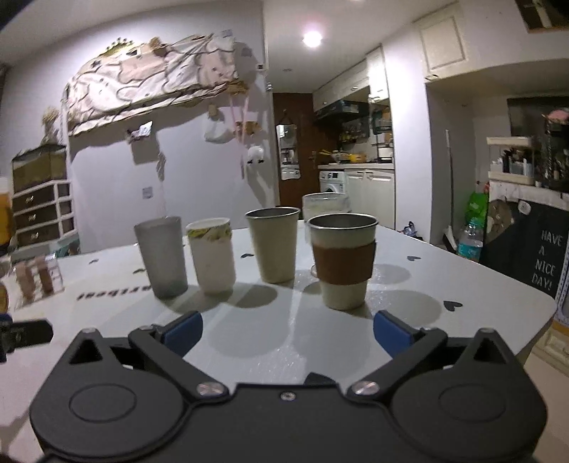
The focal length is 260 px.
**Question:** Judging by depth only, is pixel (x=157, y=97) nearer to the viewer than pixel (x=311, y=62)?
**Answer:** Yep.

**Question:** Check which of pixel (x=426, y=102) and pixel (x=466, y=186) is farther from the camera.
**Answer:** Pixel (x=466, y=186).

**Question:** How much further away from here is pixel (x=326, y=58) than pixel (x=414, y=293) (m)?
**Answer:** 1.72 m.

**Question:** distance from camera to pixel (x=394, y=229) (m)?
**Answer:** 2.06 m.

